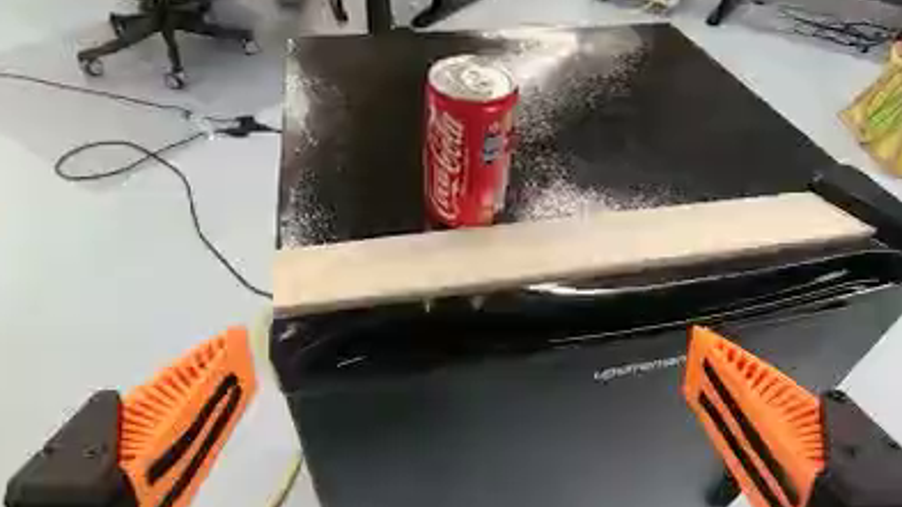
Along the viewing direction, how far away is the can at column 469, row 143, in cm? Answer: About 36.0 cm.
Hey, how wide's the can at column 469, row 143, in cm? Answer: About 6.0 cm.
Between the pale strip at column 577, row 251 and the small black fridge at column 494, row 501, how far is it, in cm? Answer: About 25.8 cm.
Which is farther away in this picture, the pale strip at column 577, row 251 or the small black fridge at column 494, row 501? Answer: The small black fridge.
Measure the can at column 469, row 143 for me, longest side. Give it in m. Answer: About 0.118 m.
